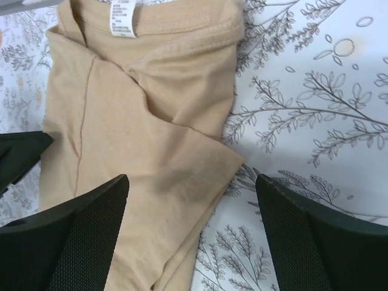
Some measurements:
<question>Give me the range from the camera to the white label seen at (123, 17). Measure in inches.</question>
<answer>7.7 in.</answer>
<question>ok so the point at (349, 83) and the point at (21, 279), which one is further away from the camera in this shot</question>
<answer>The point at (349, 83).</answer>
<question>The point at (216, 106) and the white label seen at (123, 17): distance in inches?</question>
<answer>4.5 in.</answer>
<question>Determine whether the point at (216, 106) is positioned at a distance of less than 2.6 in from the camera. (Y/N)</question>
<answer>N.</answer>
<question>camera to the point at (345, 176) longer than camera to the point at (284, 265)? (Y/N)</question>
<answer>Y.</answer>
<question>What's the z-distance of the point at (299, 275) from the camera in inches?</question>
<answer>3.5 in.</answer>
<question>What is the Euclidean distance between the point at (345, 176) and the point at (21, 279) in inches?</question>
<answer>5.6 in.</answer>
